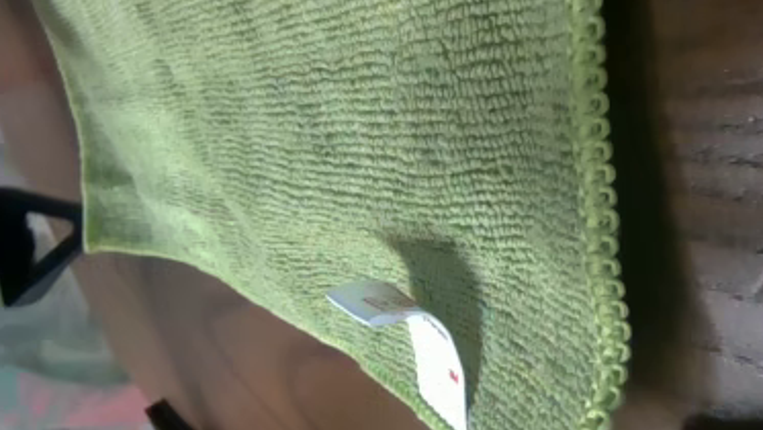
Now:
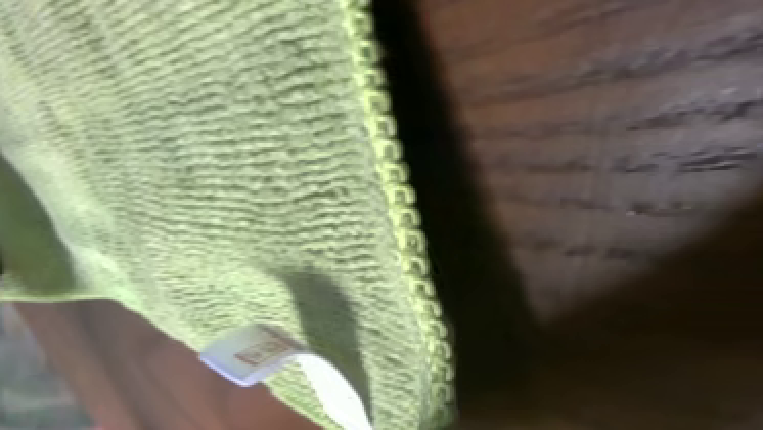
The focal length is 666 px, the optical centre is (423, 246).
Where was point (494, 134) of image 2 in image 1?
[697, 124]
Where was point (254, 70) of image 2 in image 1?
[432, 43]
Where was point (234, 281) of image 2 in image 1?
[348, 252]
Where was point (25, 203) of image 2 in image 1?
[113, 159]
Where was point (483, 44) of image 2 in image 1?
[712, 35]
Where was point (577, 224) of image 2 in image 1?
out of view
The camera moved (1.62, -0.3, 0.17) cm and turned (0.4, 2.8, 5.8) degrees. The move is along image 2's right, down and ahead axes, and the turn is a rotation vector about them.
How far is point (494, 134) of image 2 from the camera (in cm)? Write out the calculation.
Match in image 1: (697, 124)
Lens distortion: small
Without the rotation = (697, 124) rotated by (-0.4, -2.8, -5.8) degrees = (646, 106)
Disparity in x = 646 − 494 = 152 px
Pixels from centre = 646 − 423 = 223 px
Depth = (focal length × move right − pixels from centre × move ahead) / disparity = (666 × 1.62 − 223 × 0.17) / 152 = (1078.92 − 37.91) / 152 = 1041.01 / 152 = 6.8 cm
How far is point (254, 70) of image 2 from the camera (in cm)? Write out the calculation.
Match in image 1: (432, 43)
Lens distortion: small
Without the rotation = (432, 43) rotated by (-0.4, -2.8, -5.8) degrees = (379, 50)
Disparity in x = 379 − 254 = 125 px
Pixels from centre = 379 − 423 = -44 px
Depth = (focal length × move right − pixels from centre × move ahead) / disparity = (666 × 1.62 − (-44) × 0.17) / 125 = (1078.92 − (-7.48)) / 125 = 1086.4 / 125 = 8.7 cm
